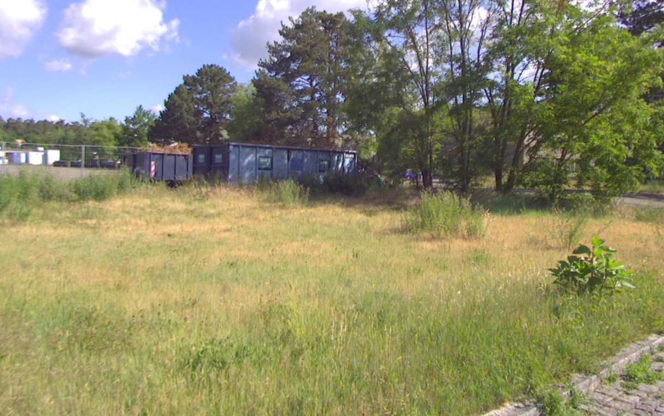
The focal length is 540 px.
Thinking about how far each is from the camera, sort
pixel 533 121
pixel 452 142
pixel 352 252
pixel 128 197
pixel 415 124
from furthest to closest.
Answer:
pixel 452 142
pixel 415 124
pixel 533 121
pixel 128 197
pixel 352 252

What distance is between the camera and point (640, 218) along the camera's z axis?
15.1m

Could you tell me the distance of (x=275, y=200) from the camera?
53.9 feet

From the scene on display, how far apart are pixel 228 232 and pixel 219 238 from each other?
2.95 ft

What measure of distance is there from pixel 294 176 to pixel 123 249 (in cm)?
1114

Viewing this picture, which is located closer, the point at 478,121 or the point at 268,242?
the point at 268,242

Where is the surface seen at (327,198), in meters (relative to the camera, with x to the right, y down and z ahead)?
(-0.15, -0.31, 18.23)

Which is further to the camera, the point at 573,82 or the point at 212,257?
the point at 573,82

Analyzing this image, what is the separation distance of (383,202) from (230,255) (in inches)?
342

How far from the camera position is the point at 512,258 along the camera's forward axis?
8.36m

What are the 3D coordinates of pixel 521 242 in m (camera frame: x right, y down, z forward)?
(3.54, 0.62, 10.19)

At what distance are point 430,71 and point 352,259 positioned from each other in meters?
17.8

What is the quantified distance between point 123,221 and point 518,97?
35.3 feet

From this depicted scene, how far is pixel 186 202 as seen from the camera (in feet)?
50.1

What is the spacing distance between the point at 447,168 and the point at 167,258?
12453mm

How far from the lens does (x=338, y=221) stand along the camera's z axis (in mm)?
12521

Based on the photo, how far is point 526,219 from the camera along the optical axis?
1394 cm

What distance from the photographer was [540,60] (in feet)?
56.9

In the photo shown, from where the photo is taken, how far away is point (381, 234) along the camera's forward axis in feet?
36.4

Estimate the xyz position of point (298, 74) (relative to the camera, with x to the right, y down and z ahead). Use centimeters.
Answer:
(-360, -1370, 5724)

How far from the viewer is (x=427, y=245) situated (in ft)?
32.3

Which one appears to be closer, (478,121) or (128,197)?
(128,197)

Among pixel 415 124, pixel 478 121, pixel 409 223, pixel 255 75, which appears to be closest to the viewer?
pixel 409 223
